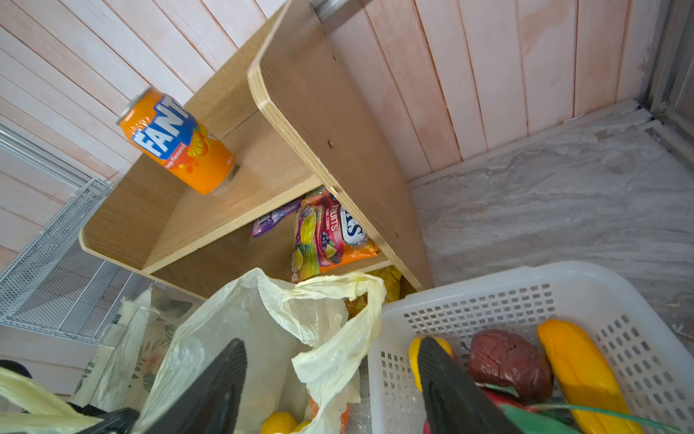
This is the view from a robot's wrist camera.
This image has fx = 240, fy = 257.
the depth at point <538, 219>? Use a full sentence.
Looking through the camera, point <538, 219> is about 38.1 cm away.
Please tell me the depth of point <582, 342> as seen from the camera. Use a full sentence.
The camera is separated from point <582, 342> by 25.1 cm.
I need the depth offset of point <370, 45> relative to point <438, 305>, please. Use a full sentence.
From the viewpoint, point <370, 45> is farther than point <438, 305> by approximately 9.4 cm.
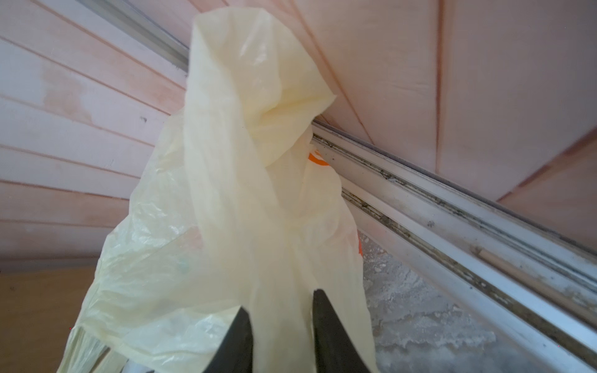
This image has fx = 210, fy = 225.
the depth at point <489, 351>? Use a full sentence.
Looking through the camera, point <489, 351> is about 13.6 cm away.
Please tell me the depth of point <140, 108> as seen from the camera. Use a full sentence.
The camera is separated from point <140, 108> by 37.4 cm.
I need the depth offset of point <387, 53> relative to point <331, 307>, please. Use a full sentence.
From the viewpoint, point <387, 53> is farther than point <331, 307> by approximately 2.1 cm.
